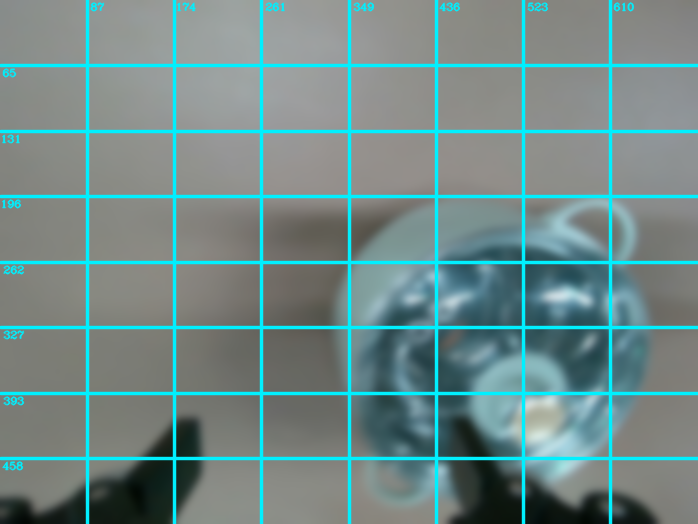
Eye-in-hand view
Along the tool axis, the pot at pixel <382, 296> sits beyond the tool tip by 14 cm.
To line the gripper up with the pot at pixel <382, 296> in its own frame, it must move 3 cm up.
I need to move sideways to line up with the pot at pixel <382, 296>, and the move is 3 cm right.
